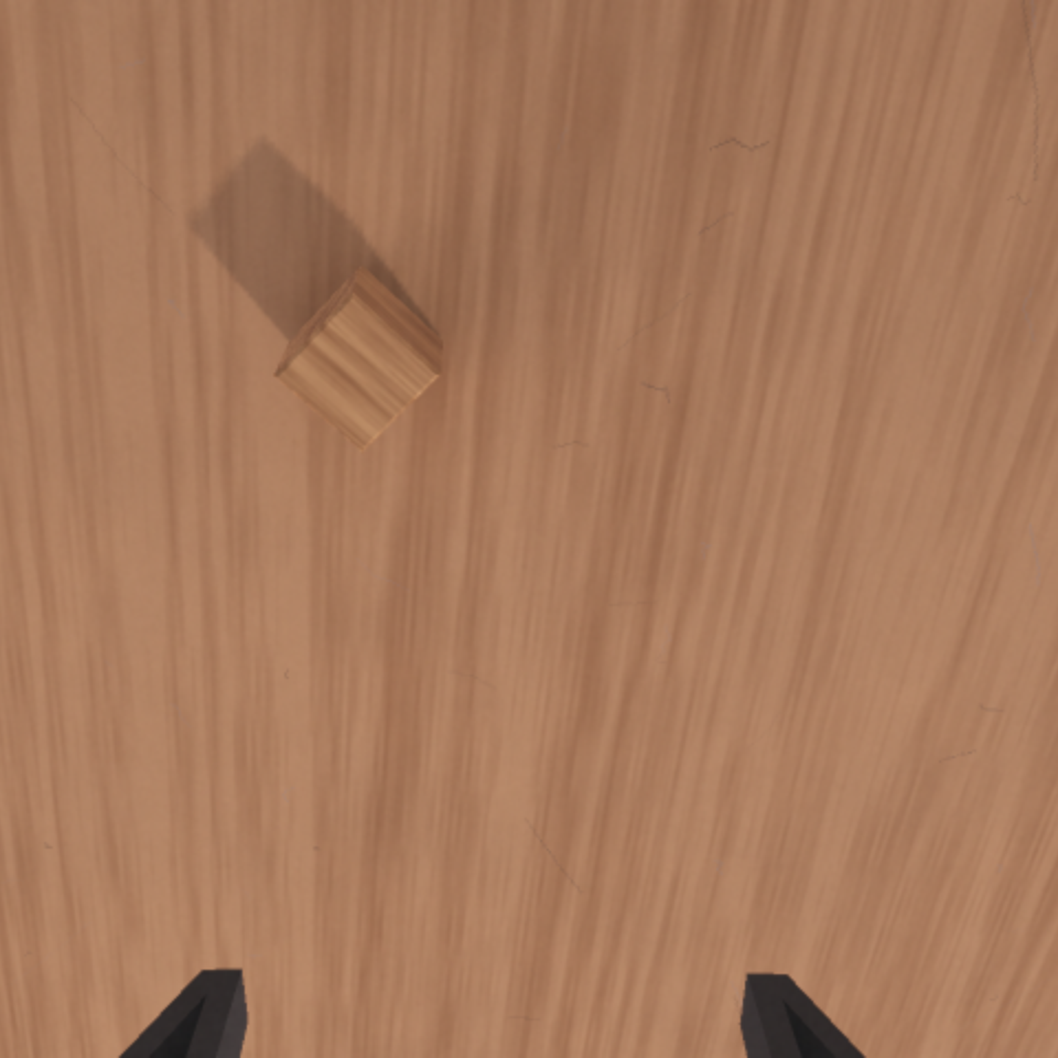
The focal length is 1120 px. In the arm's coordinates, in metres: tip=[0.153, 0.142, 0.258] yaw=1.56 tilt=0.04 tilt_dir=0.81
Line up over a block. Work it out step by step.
Block: at (360, 360)
Going straight down, the gripper lands at: (471, 338)
Gap right in the picture ≈ -0.030 m
Gap up in the picture ≈ 0.004 m
Picture right, in the arm's axes = (cos(yaw), sin(yaw)) = (cos(1.56), sin(1.56)) = (0.011, 1.000)
Picture up, in the arm's axes = (-sin(yaw), cos(yaw)) = (-1.000, 0.011)
Move = gap right × picture right + gap up × picture up = -0.030 × (0.011, 1.000) + 0.004 × (-1.000, 0.011) = (-0.004, -0.030) m
New position = tip + move = (0.153, 0.142) + (-0.004, -0.030) = (0.149, 0.112) m
Distance to move = √((-0.004)² + (-0.030)²) = 0.030 m
Lined up before the move (within 0.02 m)? 0.030 ≥ 0.02, so no
